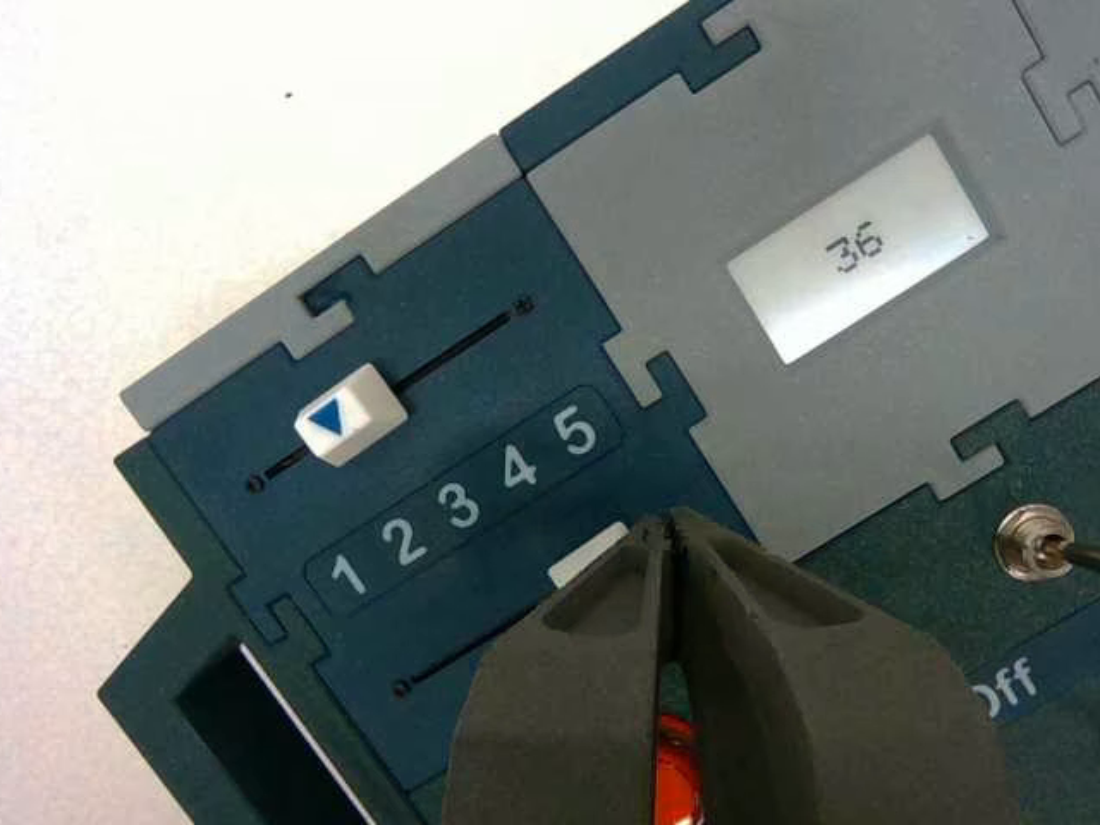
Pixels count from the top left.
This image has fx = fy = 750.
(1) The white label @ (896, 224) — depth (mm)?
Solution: The depth is 152 millimetres.
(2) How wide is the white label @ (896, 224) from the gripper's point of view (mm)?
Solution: Somewhere near 24 millimetres.
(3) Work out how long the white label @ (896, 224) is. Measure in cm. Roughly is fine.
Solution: Around 5 centimetres long.
